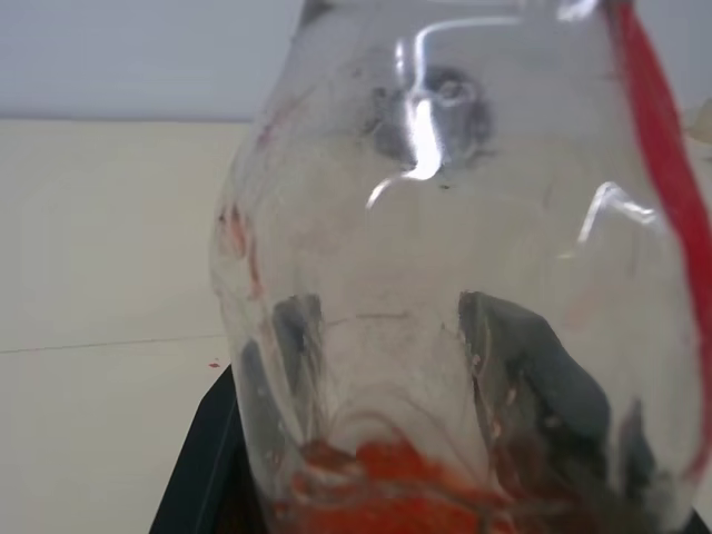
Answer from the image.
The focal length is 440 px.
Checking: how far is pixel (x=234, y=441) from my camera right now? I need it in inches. 2.6 inches
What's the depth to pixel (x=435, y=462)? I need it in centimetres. 10.7 centimetres
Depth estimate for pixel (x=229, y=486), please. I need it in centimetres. 6.2 centimetres
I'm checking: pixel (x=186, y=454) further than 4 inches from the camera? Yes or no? no
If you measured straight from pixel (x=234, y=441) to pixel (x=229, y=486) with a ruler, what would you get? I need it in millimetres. 6 millimetres
